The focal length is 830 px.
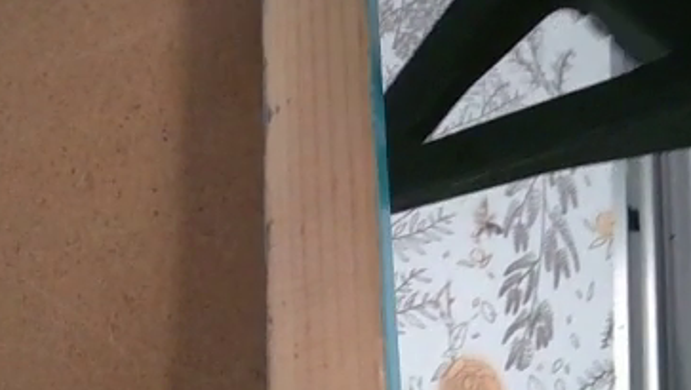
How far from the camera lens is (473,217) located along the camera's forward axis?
34.7 cm

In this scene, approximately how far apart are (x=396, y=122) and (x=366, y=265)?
64 mm

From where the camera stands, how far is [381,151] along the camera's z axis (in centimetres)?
10.9

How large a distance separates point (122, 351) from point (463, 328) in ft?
0.752

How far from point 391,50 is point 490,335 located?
0.422 ft

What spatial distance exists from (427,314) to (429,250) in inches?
1.05

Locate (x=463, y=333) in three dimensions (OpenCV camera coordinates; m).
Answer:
(0.047, 0.056, 0.329)

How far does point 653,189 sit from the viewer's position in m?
0.384

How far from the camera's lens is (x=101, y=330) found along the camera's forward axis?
0.390 feet

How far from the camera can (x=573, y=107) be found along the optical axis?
0.147m

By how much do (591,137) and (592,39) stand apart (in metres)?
0.277

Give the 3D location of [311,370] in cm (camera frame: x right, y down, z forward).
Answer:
(-0.4, 2.1, 9.7)

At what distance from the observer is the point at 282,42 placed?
0.113 m

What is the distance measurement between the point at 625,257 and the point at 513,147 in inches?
9.47

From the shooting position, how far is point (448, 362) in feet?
1.060

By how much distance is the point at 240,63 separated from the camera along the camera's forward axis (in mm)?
148

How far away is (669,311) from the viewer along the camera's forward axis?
365 mm

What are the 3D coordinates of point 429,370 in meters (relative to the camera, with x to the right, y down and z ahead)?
(0.032, 0.068, 0.319)
